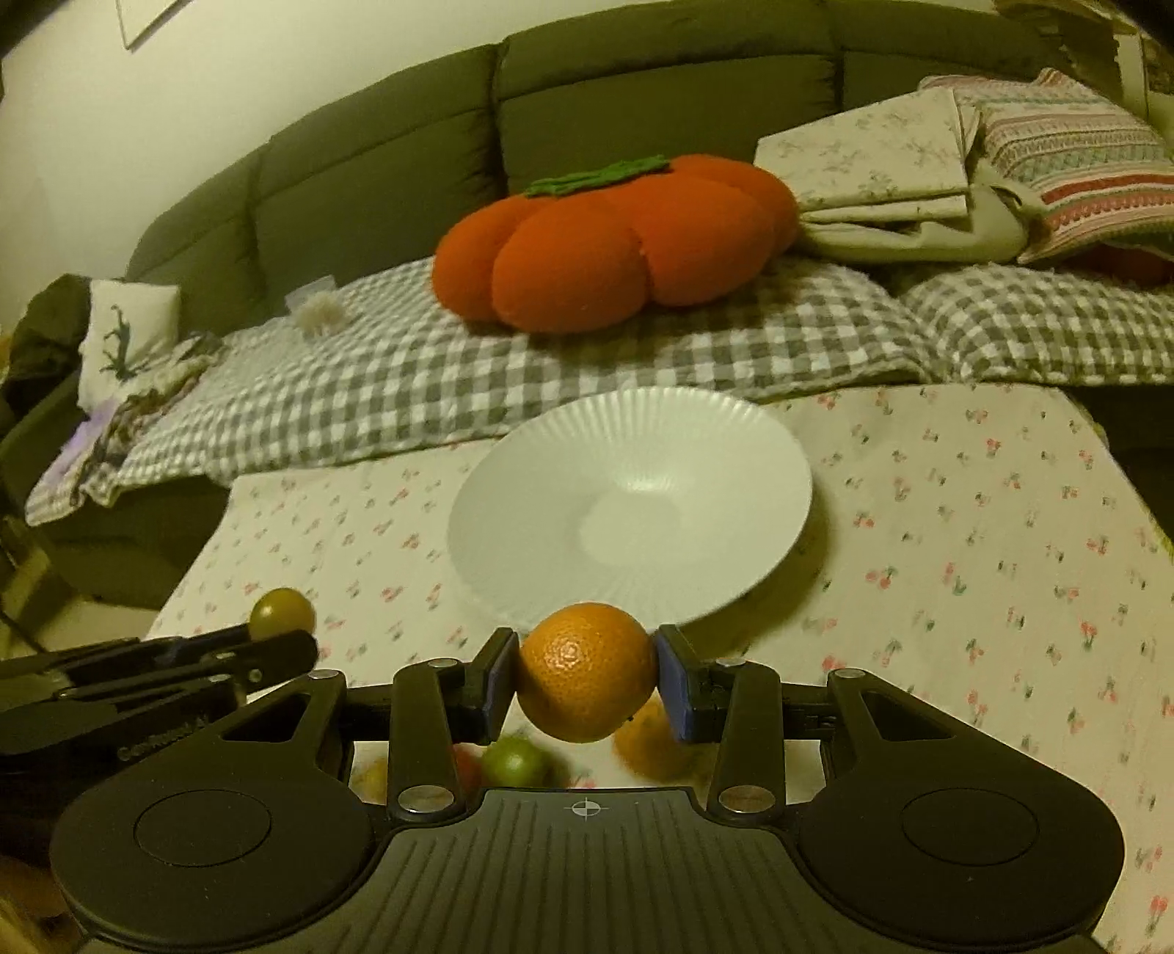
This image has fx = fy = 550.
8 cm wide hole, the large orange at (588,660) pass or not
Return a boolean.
true
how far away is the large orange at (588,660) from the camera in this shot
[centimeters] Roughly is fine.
I'd estimate 12 cm.
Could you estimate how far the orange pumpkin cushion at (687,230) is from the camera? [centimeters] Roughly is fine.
Around 38 cm.
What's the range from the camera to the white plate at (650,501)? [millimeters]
Estimated at 351 mm.
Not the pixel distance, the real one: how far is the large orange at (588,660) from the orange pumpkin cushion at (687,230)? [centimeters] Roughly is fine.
I get 36 cm.
